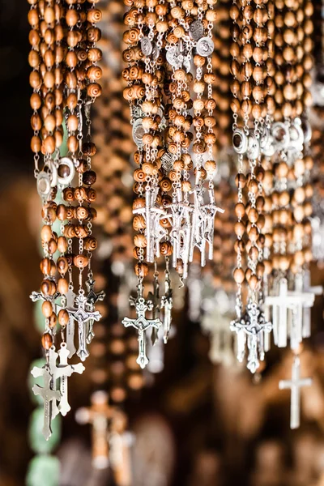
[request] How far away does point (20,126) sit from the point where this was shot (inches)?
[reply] 28.2 in.
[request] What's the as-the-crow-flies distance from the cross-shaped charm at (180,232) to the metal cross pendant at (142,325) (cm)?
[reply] 5.5 cm.
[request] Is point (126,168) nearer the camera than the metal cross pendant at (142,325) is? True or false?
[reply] False.
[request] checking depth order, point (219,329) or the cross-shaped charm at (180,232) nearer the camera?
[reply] The cross-shaped charm at (180,232).
